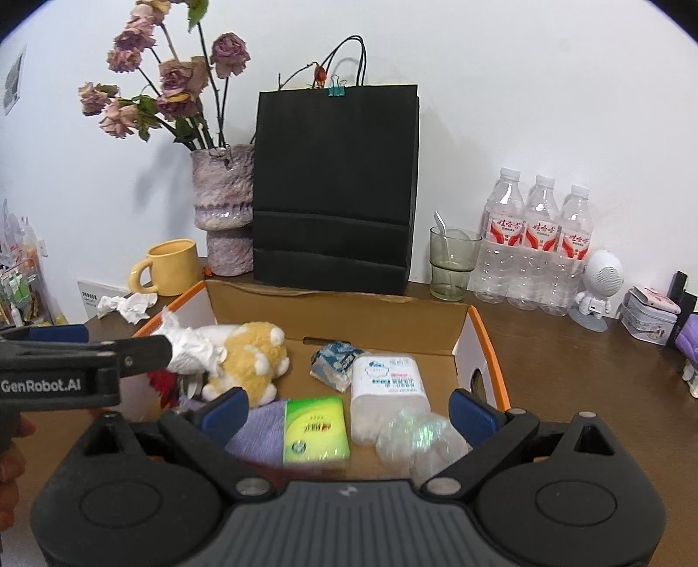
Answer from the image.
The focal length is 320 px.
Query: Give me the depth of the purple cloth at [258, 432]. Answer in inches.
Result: 9.8 inches
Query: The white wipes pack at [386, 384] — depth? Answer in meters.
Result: 0.273 meters
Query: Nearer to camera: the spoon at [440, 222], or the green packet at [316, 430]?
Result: the green packet
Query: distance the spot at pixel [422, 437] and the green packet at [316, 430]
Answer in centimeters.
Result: 8.8 centimeters
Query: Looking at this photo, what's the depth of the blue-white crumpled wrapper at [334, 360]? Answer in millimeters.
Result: 338 millimeters
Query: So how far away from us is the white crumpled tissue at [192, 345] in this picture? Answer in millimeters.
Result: 250 millimeters
